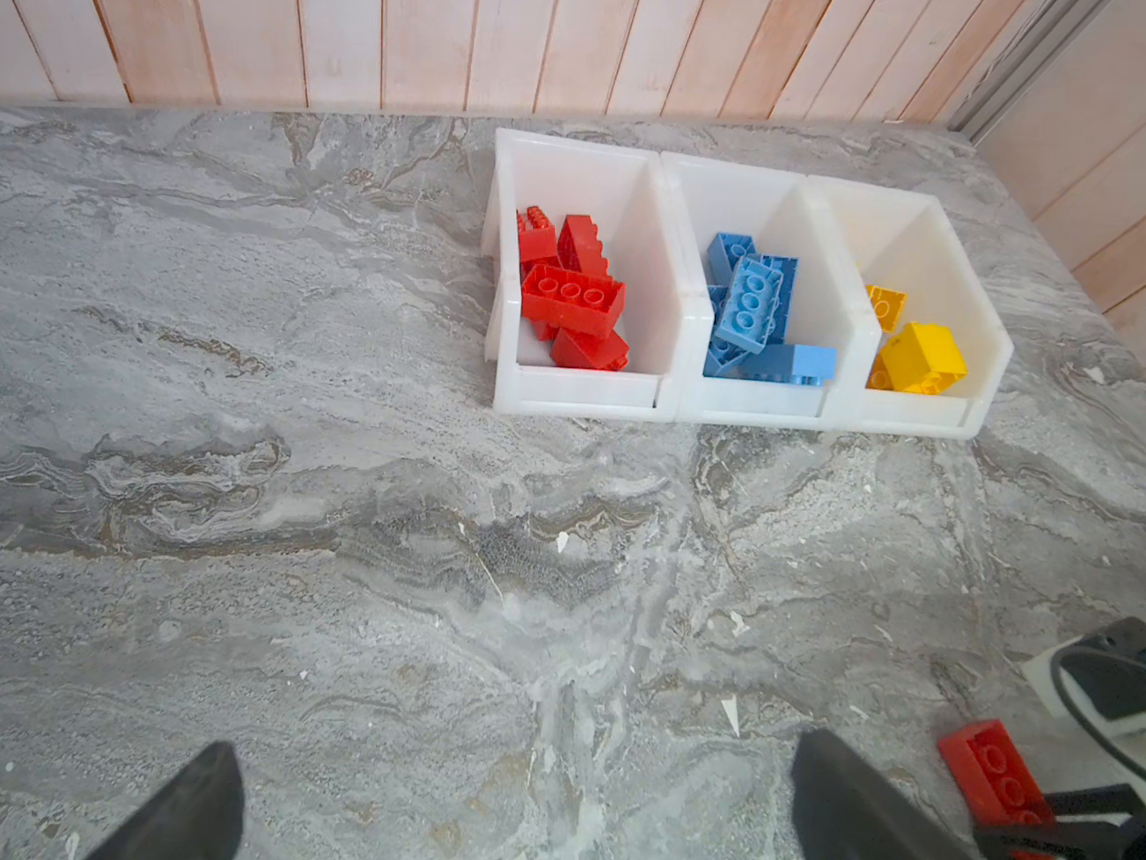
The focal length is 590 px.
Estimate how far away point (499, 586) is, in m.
0.34
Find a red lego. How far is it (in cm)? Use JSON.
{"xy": [978, 753], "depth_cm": 33.6}
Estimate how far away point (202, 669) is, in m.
0.30
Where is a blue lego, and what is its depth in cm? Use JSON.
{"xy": [749, 310], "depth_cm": 40.2}
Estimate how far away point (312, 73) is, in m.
0.50
